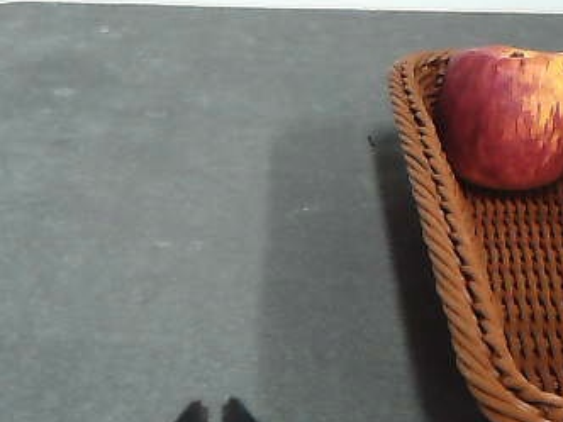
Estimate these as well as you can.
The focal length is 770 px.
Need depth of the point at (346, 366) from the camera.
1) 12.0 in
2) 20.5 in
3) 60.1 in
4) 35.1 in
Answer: 1)
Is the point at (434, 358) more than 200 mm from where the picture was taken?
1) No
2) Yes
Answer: 2)
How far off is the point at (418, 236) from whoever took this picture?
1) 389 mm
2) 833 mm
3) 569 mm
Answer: 1)
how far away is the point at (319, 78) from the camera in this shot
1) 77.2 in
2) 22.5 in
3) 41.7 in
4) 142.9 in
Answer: 2)
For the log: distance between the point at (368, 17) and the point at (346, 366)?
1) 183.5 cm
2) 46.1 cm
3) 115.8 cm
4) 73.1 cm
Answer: 2)
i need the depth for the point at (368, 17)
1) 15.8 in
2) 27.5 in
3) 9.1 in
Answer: 2)
